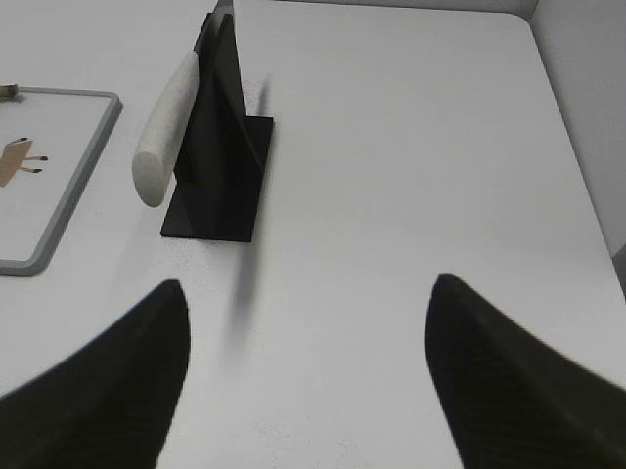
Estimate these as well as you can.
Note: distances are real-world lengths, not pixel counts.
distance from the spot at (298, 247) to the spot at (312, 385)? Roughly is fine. 12cm
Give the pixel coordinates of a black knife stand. (220, 148)
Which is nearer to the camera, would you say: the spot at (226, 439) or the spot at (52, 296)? The spot at (226, 439)
